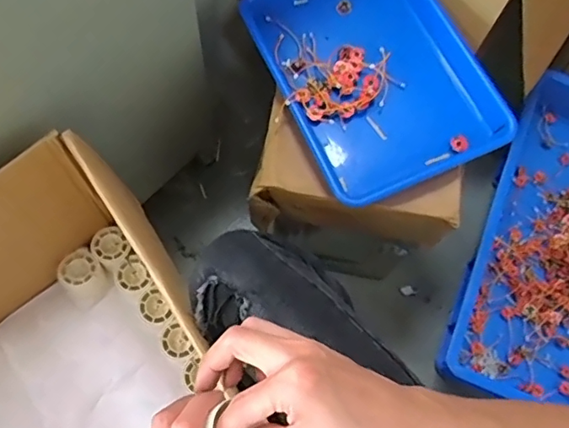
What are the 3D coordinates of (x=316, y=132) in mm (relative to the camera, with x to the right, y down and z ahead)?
(39, -102, 674)

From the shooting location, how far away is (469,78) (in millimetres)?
705

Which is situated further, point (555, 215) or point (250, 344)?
point (555, 215)

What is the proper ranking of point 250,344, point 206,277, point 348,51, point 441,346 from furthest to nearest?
point 441,346 → point 348,51 → point 206,277 → point 250,344

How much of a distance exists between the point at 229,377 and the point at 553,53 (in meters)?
0.905

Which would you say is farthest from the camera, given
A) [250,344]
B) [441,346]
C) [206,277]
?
[441,346]

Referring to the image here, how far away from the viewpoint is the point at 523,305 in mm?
944

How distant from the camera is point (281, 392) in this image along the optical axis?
0.298 metres

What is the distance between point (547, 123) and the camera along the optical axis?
1080 millimetres

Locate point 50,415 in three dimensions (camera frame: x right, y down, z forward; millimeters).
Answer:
(-316, 271, 693)

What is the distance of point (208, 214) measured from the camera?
998 millimetres

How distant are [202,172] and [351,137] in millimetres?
407

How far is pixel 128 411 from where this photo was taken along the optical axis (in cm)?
69.5

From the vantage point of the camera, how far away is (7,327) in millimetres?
736

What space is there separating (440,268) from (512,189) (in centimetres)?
20.3

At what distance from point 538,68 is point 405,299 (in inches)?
19.38

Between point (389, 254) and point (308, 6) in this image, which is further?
point (389, 254)

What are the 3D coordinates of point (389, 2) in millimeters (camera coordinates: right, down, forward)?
(145, -295, 761)

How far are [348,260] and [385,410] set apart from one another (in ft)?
2.088

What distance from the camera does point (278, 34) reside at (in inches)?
28.64

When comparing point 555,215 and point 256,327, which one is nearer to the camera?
point 256,327

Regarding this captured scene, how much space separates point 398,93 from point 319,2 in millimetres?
176

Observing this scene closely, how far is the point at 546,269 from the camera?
96.3 centimetres
